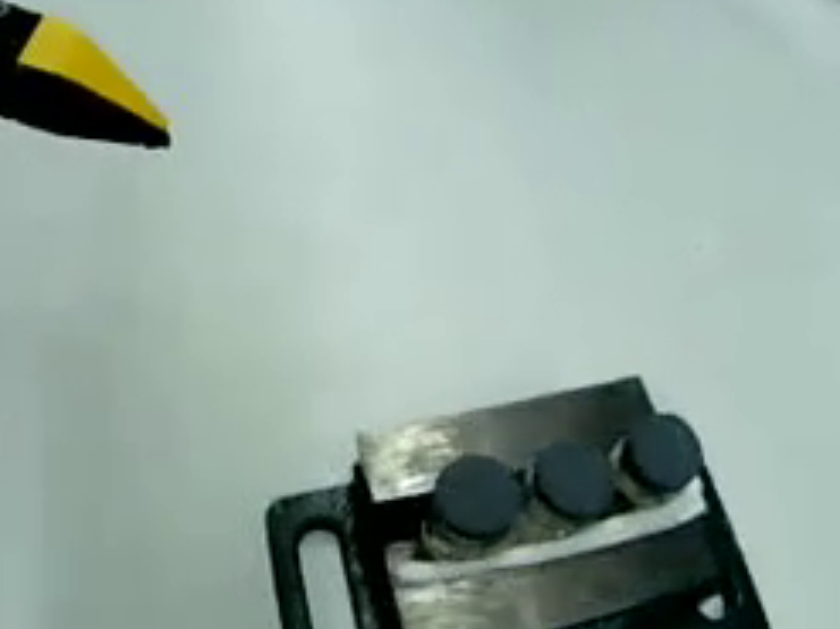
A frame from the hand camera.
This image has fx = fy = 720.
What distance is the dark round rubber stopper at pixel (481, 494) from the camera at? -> 144mm
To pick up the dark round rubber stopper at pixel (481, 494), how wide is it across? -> 18mm
